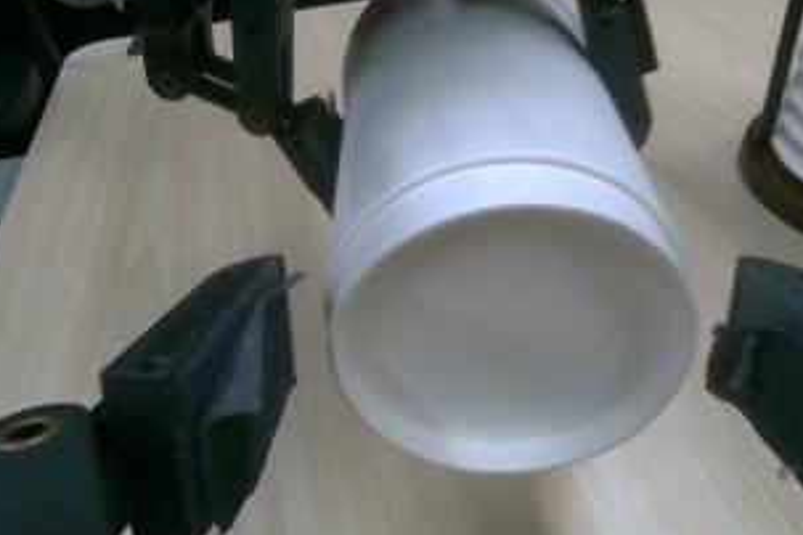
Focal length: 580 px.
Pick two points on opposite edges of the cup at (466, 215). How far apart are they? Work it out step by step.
True size ≈ 5.1 cm
Edge pixels: (332, 215), (666, 215)
Size in pixels = 666 - 332 = 334 px
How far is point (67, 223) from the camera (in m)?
0.25
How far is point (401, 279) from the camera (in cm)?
8.2
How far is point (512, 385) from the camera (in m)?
0.10
